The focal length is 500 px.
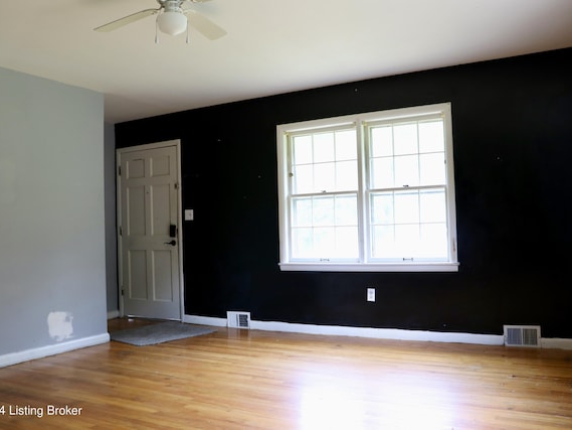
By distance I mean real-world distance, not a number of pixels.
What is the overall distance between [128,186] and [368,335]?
351 centimetres

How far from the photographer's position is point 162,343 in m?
4.69

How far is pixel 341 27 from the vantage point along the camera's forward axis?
3.51 meters

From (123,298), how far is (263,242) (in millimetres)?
2217

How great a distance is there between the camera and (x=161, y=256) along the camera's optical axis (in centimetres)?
600

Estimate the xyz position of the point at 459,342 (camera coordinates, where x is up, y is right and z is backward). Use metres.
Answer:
(-1.12, 1.53, -4.33)

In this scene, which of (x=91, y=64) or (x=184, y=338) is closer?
(x=91, y=64)

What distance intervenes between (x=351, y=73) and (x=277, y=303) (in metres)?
2.42

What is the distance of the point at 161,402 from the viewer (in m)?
3.03

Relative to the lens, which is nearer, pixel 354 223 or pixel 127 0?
pixel 127 0

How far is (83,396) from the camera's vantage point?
319cm

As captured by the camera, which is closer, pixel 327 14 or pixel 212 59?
pixel 327 14

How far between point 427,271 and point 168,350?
2433 millimetres

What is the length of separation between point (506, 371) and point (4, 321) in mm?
3875

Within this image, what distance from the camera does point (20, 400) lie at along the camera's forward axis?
3.16 m

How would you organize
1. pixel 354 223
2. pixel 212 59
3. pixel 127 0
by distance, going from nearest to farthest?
pixel 127 0 → pixel 212 59 → pixel 354 223

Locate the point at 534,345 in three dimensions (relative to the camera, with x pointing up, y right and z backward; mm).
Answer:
(-1085, 2061, -4094)

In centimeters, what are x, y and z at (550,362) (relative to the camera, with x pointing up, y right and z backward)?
(-109, 196, -365)

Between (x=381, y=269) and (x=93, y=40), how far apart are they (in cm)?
309

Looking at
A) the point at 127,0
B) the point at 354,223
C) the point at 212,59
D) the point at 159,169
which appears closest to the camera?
the point at 127,0

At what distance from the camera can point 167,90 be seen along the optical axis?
16.2 ft

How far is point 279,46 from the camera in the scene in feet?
12.6

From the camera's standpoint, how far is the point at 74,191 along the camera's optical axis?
184 inches
